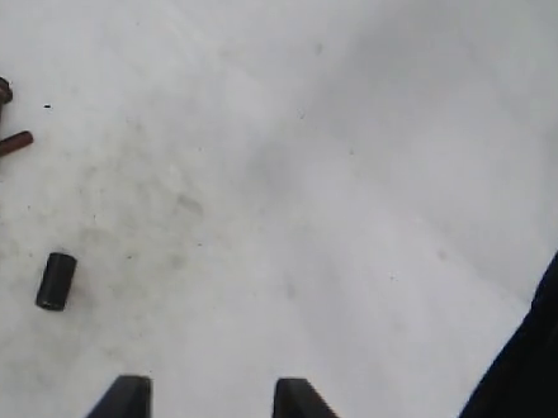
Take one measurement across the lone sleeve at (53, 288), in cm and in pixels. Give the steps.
True span ≈ 3.5 cm
Edges: (48, 309), (64, 254)
Apparent span = sqrt((64 - 48)^2 + (309 - 254)^2) = 57 px
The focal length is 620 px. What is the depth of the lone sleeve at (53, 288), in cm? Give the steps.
Distance from the camera = focal length * true span / apparent span = 620 * 3.5 / 57 = 38.1 cm
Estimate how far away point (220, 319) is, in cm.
41.5
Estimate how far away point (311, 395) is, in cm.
10.5
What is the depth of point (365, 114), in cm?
49.4
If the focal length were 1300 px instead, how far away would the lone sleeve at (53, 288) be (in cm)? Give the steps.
Distance from the camera = focal length * true span / apparent span = 1300 * 3.5 / 57 = 79.8 cm
